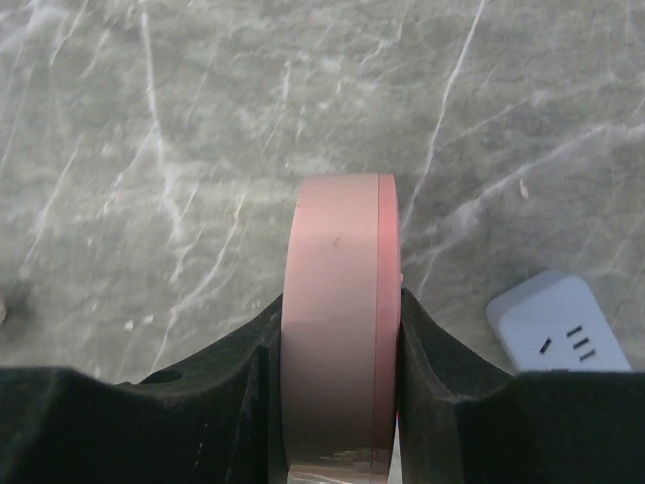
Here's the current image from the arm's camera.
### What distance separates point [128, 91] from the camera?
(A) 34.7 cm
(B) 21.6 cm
B

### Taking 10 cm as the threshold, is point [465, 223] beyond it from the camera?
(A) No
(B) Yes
B

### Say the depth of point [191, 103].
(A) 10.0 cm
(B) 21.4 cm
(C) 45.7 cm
B

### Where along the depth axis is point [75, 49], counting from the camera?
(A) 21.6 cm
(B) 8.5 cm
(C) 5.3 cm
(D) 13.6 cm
A

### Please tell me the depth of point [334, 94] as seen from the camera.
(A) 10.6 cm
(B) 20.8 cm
B

